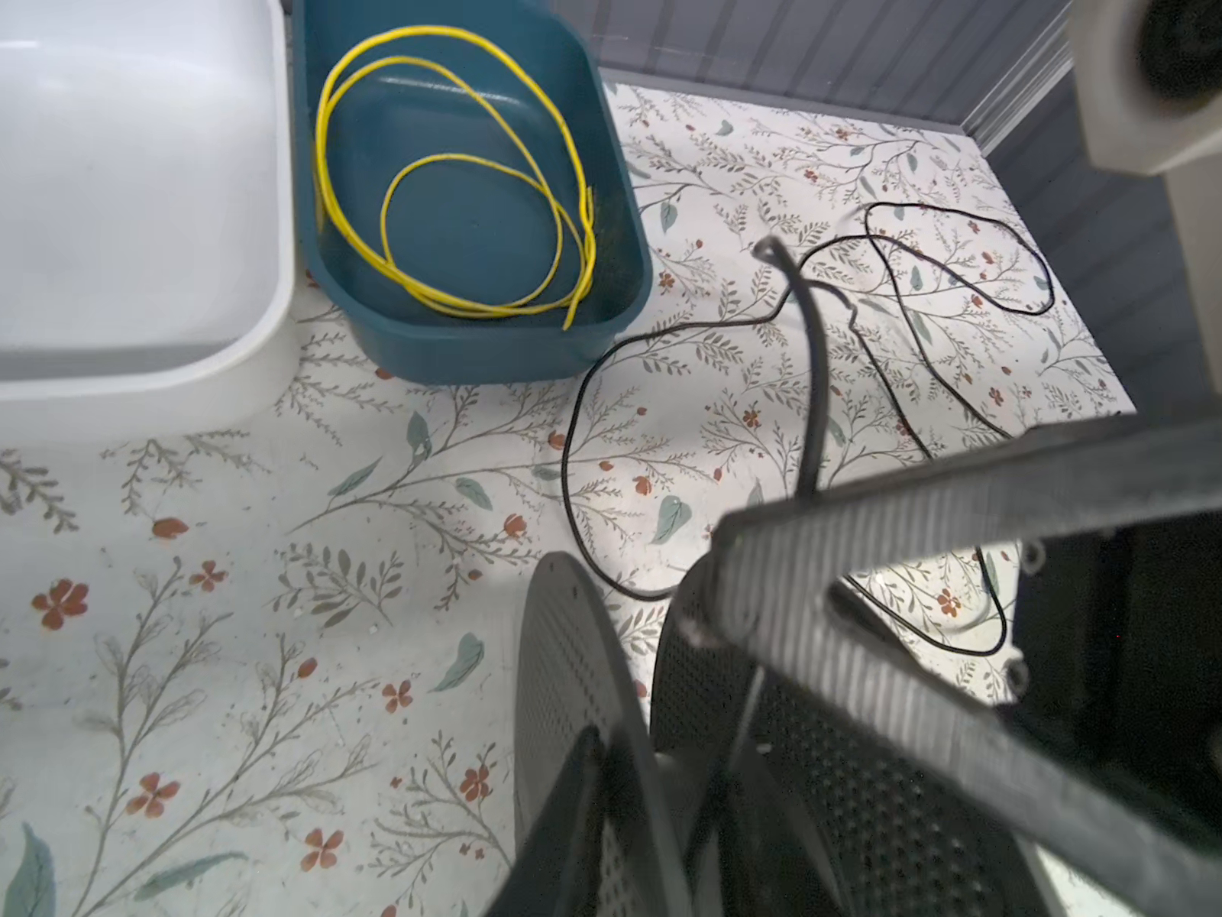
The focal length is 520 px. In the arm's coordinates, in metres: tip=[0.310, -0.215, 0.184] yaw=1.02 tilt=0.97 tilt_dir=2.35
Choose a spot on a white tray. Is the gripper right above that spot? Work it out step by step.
White tray: at (111, 166)
Spot straight below the gripper: (533, 743)
Gap right in the image ≈ -0.241 m
Gap up in the image ≈ 0.249 m
Image right, in the arm's axes = (cos(yaw), sin(yaw)) = (cos(1.02), sin(1.02)) = (0.523, 0.852)
Image up, in the arm's axes = (-sin(yaw), cos(yaw)) = (-0.852, 0.523)
Move = gap right × image right + gap up × image up = -0.241 × (0.523, 0.852) + 0.249 × (-0.852, 0.523) = (-0.338, -0.075) m
New position = tip + move = (0.310, -0.215) + (-0.338, -0.075) = (-0.028, -0.290) m
Length of the move = √((-0.338)² + (-0.075)²) = 0.346 m
Lined up (within 0.02 m)? 0.346 ≥ 0.02, so no
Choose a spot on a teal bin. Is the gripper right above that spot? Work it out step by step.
Teal bin: at (472, 240)
Spot straight below the gripper: (533, 743)
Gap right in the image ≈ -0.066 m
Gap up in the image ≈ 0.264 m
Image right, in the arm's axes = (cos(yaw), sin(yaw)) = (cos(1.02), sin(1.02)) = (0.523, 0.852)
Image up, in the arm's axes = (-sin(yaw), cos(yaw)) = (-0.852, 0.523)
Move = gap right × image right + gap up × image up = -0.066 × (0.523, 0.852) + 0.264 × (-0.852, 0.523) = (-0.259, 0.082) m
New position = tip + move = (0.310, -0.215) + (-0.259, 0.082) = (0.051, -0.133) m
Length of the move = √((-0.259)² + 0.082²) = 0.272 m
Lined up (within 0.02 m)? 0.272 ≥ 0.02, so no
